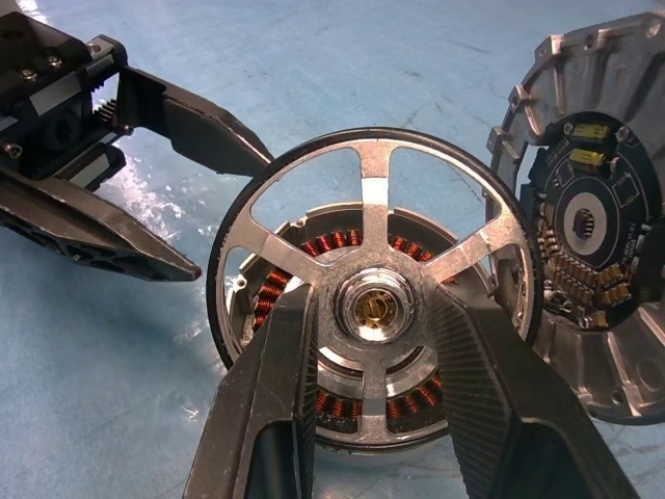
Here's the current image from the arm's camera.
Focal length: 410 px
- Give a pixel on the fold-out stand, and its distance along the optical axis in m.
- I can't spot any fold-out stand.
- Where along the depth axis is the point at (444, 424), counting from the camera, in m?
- about 0.108 m
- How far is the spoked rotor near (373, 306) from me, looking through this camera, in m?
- about 0.099 m
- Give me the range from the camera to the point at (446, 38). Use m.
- about 0.336 m
